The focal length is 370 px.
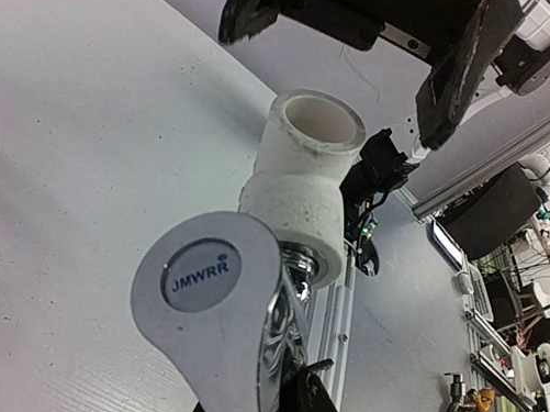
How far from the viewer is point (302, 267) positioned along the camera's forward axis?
105 millimetres

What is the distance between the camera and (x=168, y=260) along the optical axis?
73 millimetres

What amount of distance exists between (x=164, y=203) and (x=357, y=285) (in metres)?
0.32

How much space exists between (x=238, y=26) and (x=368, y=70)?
2.088 feet

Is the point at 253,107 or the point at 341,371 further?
the point at 253,107

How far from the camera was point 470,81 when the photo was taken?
117mm

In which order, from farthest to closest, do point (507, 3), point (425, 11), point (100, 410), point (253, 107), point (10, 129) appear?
point (253, 107) → point (10, 129) → point (100, 410) → point (425, 11) → point (507, 3)

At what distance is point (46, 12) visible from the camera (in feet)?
1.35

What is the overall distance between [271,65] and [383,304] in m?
0.49

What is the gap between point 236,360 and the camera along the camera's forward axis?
62 mm

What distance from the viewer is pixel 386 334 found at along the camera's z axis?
55.4 cm

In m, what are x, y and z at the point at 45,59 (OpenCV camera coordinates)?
(-0.284, -0.180, 0.378)

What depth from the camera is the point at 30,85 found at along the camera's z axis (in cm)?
34.8

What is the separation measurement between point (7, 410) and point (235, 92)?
56.4 cm

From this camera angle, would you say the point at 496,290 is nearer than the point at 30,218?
No

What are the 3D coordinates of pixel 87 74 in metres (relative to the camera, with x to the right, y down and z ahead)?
(-0.240, -0.168, 0.417)

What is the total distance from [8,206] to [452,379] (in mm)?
771

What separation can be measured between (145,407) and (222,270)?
282 mm

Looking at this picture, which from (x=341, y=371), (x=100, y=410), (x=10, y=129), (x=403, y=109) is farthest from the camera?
(x=403, y=109)

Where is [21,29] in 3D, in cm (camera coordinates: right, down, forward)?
(-32.8, -22.8, 36.9)

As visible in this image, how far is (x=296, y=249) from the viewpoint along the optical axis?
0.11 metres

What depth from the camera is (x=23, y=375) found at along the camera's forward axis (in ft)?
0.73

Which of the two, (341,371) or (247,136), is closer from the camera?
(341,371)
